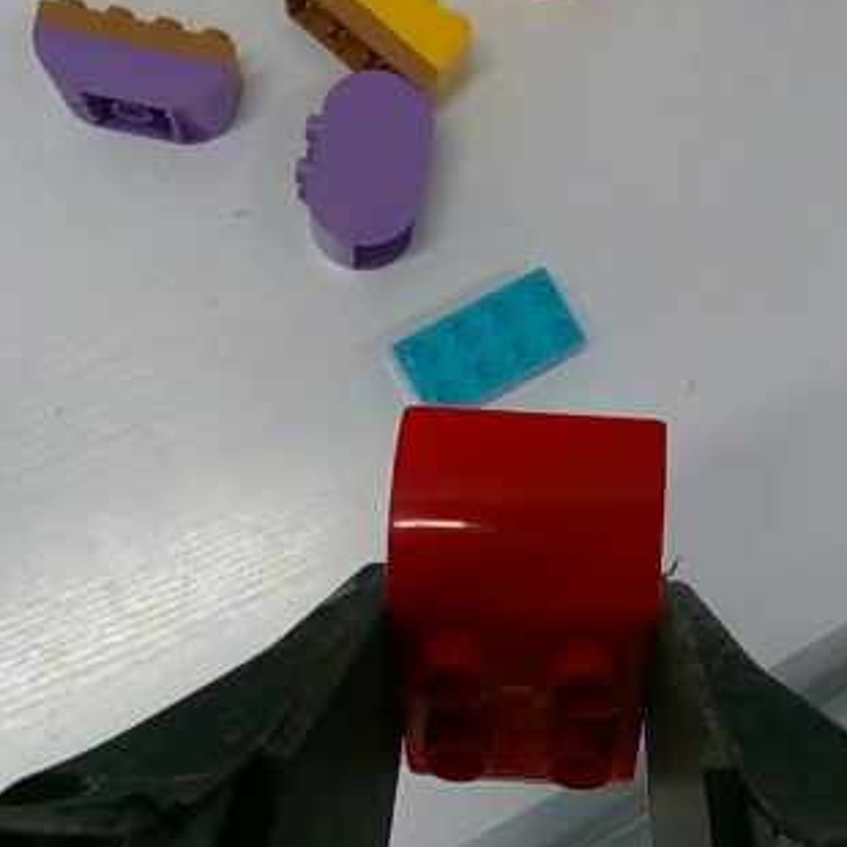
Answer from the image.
Across, is the purple brick at (370, 137) bigger than 30 mm? yes
Along the viewing direction, how far away is the purple brick at (370, 137)? 367 mm
How much does the purple brick at (370, 137) measure along its longest side? 68 mm
